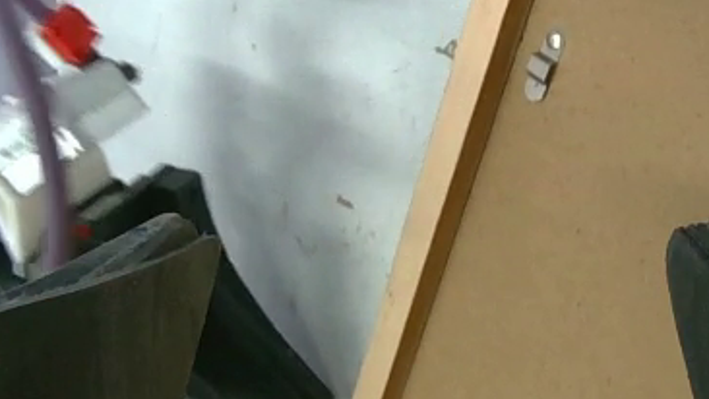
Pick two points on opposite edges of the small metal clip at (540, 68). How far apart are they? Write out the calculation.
Real size ≈ 2.2 cm
Opposite edges: (529, 99), (555, 31)
Size in pixels = √((555 - 529)² + (99 - 31)²) = 73 px
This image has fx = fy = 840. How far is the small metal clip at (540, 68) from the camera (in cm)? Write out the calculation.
Depth = focal length × real size / size in pixels = 840 × 2.2 / 73 = 25.3 cm
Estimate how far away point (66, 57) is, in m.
0.294
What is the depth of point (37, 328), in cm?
9.2
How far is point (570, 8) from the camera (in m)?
0.240
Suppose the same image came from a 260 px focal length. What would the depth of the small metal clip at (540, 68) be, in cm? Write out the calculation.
Depth = focal length × real size / size in pixels = 260 × 2.2 / 73 = 7.8 cm
